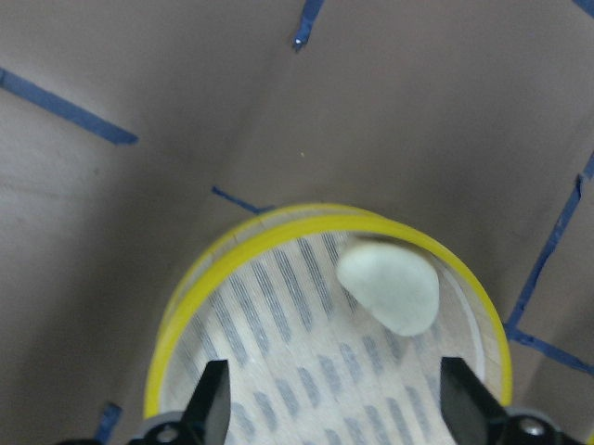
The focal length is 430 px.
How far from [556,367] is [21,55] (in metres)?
0.44

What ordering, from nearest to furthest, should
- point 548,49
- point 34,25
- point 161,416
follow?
point 161,416
point 34,25
point 548,49

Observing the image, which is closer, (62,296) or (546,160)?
(62,296)

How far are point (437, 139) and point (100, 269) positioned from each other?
0.809ft

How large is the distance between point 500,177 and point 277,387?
0.708 feet

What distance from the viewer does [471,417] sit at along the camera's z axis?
122 millimetres

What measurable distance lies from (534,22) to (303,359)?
288 millimetres

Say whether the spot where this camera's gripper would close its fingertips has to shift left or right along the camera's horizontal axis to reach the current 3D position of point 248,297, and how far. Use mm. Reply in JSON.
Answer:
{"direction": "left", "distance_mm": 43}

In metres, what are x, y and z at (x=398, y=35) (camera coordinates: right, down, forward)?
(0.069, -0.131, 0.298)

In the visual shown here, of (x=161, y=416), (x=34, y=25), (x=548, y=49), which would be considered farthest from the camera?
(x=548, y=49)

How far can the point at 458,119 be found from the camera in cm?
30.7

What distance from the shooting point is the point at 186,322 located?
23.4 centimetres

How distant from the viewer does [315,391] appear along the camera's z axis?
27.5 centimetres

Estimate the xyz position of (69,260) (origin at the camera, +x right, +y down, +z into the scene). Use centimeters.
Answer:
(-14.9, 2.3, 27.9)

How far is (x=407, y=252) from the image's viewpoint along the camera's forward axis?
0.854ft

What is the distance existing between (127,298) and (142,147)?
0.10m

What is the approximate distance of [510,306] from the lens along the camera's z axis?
32.3cm

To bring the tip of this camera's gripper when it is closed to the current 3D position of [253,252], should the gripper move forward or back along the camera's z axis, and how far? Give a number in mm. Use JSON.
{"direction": "forward", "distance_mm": 79}

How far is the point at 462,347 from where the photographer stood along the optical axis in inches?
10.95

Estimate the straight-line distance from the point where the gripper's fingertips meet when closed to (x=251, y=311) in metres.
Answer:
0.11

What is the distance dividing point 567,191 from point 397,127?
141 millimetres

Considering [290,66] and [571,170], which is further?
[571,170]

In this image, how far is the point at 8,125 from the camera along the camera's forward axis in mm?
268

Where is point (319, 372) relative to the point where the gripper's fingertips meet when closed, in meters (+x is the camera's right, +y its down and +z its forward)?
(0.000, 0.037, 0.114)

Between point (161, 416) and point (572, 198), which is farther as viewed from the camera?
point (572, 198)

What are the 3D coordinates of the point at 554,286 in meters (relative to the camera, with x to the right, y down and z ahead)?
(0.194, 0.048, 0.327)

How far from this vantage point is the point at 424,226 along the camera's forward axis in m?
0.31
